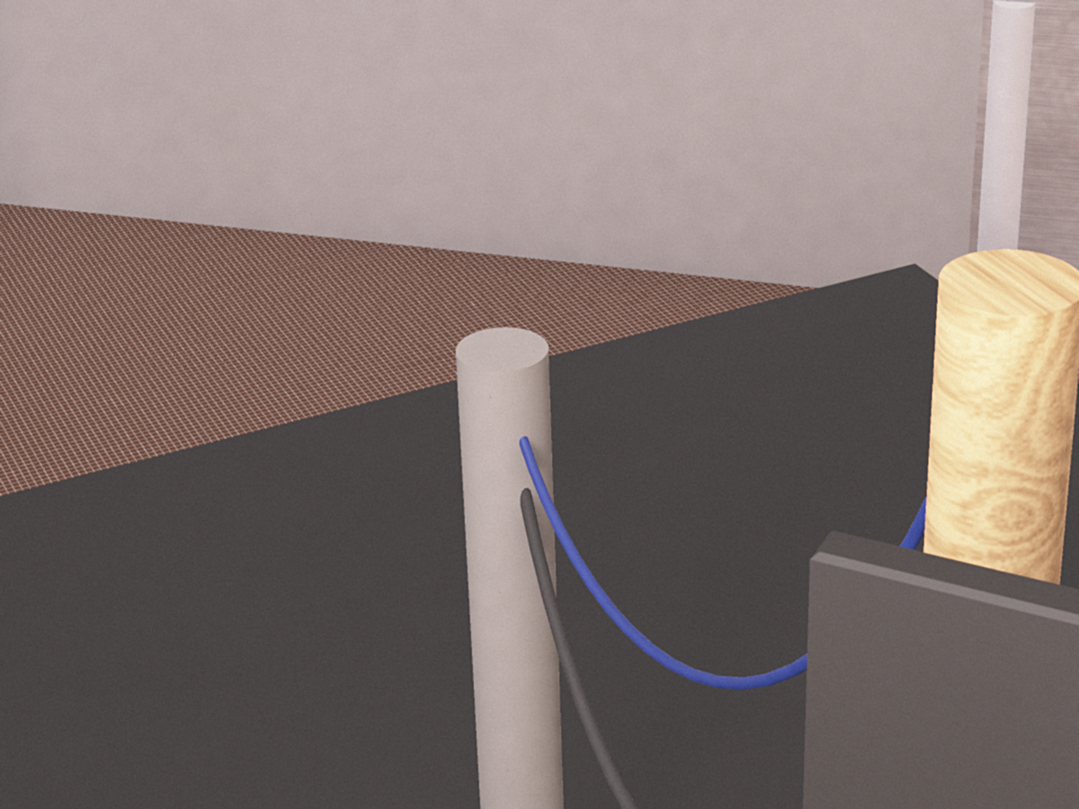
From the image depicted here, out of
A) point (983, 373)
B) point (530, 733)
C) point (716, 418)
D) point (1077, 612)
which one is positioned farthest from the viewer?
point (716, 418)

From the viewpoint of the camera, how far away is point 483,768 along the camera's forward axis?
0.791 meters

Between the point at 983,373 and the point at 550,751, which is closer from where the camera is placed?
the point at 983,373

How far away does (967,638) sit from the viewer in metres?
0.346

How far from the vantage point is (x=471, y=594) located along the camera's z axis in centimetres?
75.9

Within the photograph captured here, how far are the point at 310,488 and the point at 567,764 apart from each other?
0.829 ft

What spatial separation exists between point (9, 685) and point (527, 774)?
366 mm

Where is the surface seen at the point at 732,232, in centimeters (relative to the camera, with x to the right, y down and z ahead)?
(24.0, -21.5, 308.2)

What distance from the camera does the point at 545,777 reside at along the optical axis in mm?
788

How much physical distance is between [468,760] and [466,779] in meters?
0.013

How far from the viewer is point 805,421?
124.7 cm

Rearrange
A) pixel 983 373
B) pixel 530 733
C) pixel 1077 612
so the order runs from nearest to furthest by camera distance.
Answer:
pixel 1077 612
pixel 983 373
pixel 530 733

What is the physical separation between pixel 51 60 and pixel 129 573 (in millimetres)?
2210

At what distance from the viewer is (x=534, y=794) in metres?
0.789

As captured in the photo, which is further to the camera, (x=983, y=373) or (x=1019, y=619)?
(x=983, y=373)

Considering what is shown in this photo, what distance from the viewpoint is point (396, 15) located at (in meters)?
3.067

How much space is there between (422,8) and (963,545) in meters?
2.636

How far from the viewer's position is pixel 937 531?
48.1cm

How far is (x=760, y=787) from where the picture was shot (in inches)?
39.18

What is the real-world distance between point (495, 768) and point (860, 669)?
0.439 meters

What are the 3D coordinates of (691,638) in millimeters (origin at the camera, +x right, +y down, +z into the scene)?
(67, 103, 1086)

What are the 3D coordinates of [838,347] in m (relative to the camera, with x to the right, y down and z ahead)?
(0.159, -0.030, 1.313)

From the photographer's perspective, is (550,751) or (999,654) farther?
(550,751)
